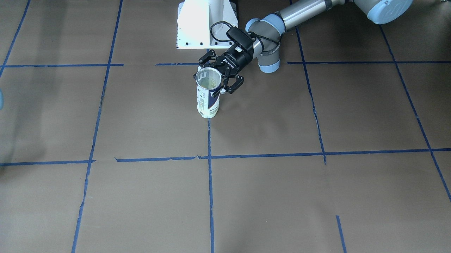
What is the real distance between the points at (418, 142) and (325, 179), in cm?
39.1
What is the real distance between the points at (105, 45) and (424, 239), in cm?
133.5
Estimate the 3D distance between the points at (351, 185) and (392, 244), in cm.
20.2
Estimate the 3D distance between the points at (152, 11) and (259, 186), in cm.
89.7
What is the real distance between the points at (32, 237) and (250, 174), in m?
0.675
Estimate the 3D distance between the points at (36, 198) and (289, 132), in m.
0.850
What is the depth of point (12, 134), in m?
0.833
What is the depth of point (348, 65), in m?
1.020
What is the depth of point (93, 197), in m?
0.763
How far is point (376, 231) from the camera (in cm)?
76.0
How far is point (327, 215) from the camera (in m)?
0.767
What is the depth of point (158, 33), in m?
1.048
